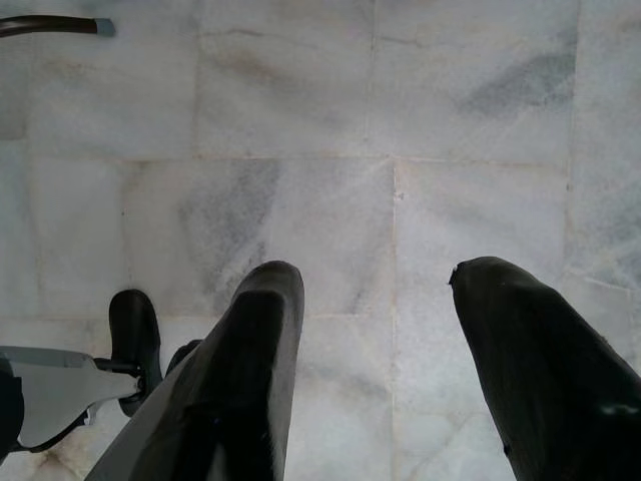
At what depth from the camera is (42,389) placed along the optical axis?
356 mm

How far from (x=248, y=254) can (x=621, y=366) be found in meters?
0.613

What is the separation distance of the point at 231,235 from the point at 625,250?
63.2 centimetres

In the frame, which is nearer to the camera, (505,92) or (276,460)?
(276,460)

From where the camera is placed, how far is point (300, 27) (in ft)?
2.120

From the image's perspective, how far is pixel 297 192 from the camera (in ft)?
2.136

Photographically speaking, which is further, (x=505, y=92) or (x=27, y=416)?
(x=505, y=92)

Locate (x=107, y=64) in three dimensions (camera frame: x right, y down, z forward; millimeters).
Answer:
(-340, -275, 646)

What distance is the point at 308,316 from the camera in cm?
65.2

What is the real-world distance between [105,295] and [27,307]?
0.421ft

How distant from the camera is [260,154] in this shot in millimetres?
651

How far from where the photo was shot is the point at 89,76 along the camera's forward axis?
0.646 m

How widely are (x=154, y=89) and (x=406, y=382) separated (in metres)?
0.617

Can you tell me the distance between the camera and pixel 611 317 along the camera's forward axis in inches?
25.54

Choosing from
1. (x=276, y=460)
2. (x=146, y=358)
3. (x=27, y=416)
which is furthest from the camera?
(x=146, y=358)

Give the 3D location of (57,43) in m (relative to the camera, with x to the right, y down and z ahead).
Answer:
(-0.419, -0.308, 0.645)

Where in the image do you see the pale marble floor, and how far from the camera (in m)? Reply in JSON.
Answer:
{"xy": [331, 150], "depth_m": 0.650}

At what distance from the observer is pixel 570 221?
649 millimetres
